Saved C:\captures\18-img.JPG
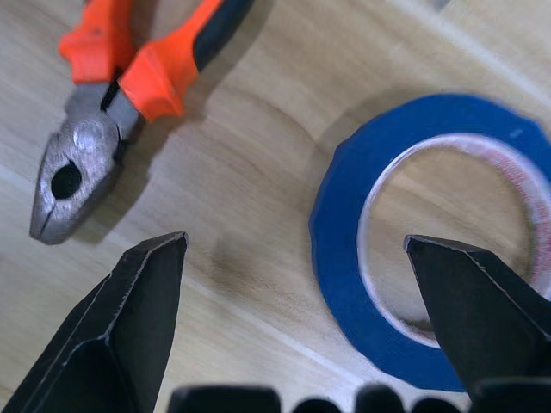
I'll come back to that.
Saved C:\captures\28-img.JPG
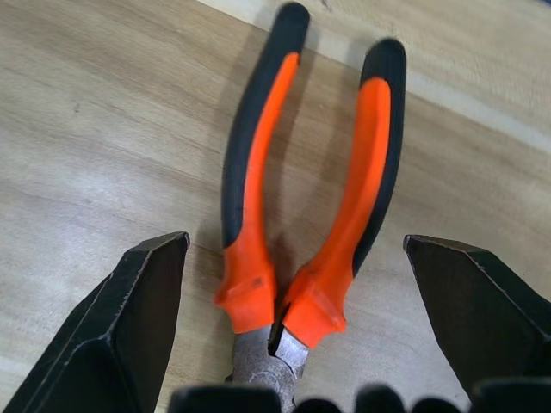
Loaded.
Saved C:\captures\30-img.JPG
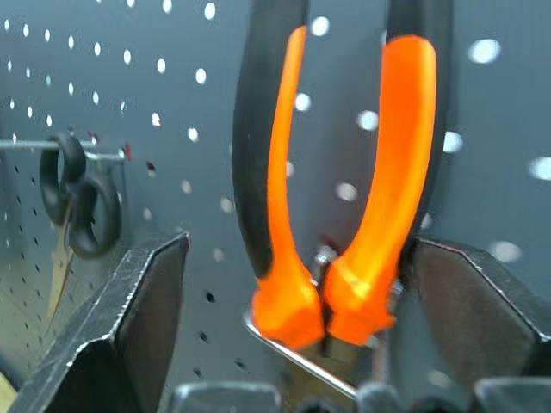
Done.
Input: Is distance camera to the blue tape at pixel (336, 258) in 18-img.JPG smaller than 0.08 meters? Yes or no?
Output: No.
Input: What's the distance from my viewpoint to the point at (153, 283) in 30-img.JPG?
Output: 0.073 meters, roughly.
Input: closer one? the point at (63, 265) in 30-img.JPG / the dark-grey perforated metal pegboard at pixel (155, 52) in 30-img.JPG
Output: The dark-grey perforated metal pegboard at pixel (155, 52) in 30-img.JPG is nearer the lens.
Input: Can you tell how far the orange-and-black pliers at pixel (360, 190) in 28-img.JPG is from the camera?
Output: About 0.108 meters.
